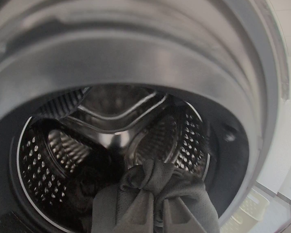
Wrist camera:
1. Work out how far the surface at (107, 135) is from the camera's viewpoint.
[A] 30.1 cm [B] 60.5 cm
A
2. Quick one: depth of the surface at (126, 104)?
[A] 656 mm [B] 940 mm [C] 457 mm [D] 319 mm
D
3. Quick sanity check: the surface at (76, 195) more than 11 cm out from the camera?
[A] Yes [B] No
A
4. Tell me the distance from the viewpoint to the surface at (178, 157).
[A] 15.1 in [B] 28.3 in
A
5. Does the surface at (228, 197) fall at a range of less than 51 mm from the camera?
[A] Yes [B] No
B
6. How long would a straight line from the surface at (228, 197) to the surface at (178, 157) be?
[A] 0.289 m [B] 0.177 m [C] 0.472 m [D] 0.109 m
A
